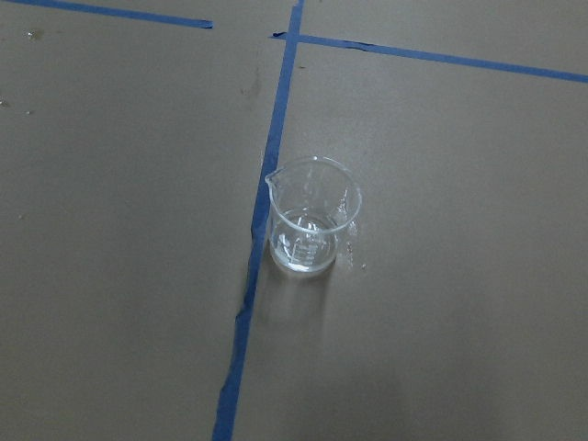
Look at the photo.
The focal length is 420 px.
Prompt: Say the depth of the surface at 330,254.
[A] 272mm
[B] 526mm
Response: A

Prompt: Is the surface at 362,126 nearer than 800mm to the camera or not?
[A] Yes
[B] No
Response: A

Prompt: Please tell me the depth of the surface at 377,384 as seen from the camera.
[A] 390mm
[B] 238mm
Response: B

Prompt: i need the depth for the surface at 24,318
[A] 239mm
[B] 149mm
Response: A

